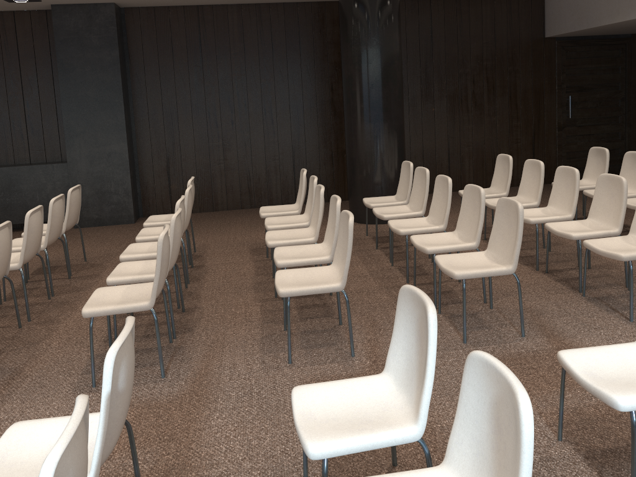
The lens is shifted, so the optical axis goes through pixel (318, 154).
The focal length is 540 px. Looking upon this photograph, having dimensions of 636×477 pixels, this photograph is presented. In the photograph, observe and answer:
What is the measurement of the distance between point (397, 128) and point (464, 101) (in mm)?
2393

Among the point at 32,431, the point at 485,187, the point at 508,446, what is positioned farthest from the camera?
the point at 485,187

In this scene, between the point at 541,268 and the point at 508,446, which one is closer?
the point at 508,446

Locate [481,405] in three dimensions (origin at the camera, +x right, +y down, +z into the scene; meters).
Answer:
(0.50, 0.77, 1.66)

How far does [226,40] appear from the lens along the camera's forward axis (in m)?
8.27

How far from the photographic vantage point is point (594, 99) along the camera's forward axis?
365 inches

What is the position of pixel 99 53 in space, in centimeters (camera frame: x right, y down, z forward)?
(-307, -141, 764)

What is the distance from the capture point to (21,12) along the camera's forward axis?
781cm

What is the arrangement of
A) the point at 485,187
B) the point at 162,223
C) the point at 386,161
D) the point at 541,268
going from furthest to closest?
the point at 485,187, the point at 386,161, the point at 162,223, the point at 541,268

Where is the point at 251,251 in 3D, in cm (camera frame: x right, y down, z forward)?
(-74, 110, 612)

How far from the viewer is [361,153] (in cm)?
704

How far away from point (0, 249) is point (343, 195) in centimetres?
554

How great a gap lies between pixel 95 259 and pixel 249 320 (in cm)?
280

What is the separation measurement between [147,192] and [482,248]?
5053 millimetres

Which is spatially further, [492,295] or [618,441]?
[492,295]

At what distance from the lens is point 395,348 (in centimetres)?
233

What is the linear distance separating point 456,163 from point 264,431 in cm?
682

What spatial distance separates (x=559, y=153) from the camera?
9245 mm

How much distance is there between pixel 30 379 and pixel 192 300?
57.0 inches

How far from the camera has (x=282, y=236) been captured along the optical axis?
4934 mm

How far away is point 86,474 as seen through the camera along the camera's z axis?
4.86ft

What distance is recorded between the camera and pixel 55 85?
7.97 m

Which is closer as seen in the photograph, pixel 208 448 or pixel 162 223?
pixel 208 448
